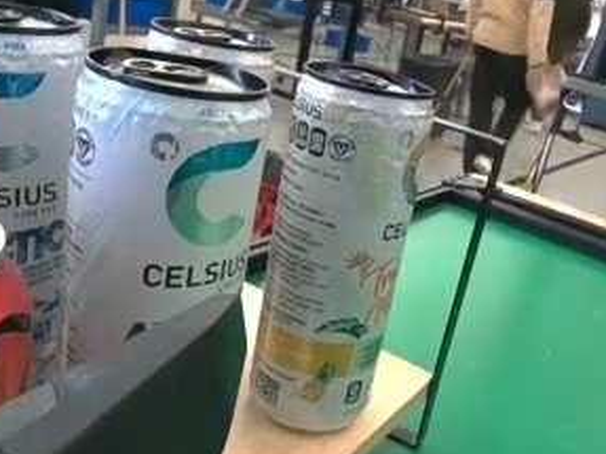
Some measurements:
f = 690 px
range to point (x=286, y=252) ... 28 cm
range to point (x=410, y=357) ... 48 cm
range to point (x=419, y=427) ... 38 cm
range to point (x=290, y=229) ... 28 cm
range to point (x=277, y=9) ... 553 cm
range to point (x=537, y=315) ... 57 cm
